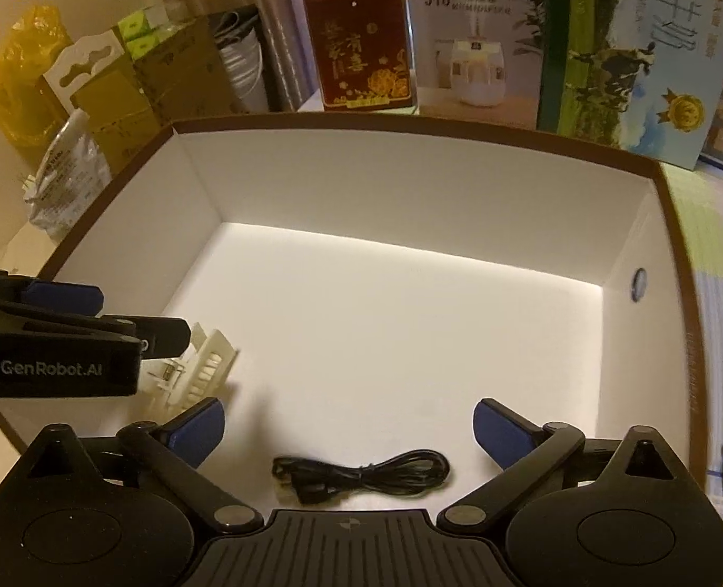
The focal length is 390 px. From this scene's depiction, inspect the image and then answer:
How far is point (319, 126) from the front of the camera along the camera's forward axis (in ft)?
0.759

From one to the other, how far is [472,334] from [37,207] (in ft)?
3.196

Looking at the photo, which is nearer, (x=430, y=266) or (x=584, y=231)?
(x=584, y=231)

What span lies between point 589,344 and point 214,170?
31.0cm

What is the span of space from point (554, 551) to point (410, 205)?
0.238 meters

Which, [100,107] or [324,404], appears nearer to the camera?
[324,404]

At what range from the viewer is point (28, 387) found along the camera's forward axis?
7.4 centimetres

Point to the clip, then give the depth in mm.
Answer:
(203, 365), 232 mm

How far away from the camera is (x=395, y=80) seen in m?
0.400

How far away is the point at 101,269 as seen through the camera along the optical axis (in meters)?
0.233

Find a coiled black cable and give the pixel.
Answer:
[360, 475]

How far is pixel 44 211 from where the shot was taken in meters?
0.700

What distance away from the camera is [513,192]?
8.69 inches

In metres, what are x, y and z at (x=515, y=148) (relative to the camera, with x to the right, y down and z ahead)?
(0.086, -0.081, 0.196)

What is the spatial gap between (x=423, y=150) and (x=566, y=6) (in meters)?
0.232

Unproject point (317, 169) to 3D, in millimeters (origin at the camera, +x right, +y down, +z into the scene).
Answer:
(-30, -86, 262)

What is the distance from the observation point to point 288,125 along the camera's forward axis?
23.8cm

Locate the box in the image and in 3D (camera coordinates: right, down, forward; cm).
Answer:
(403, 128), at (2.5, -9.6, 21.4)

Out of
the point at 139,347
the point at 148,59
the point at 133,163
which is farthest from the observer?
the point at 148,59

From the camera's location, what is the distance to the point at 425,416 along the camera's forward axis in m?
0.225
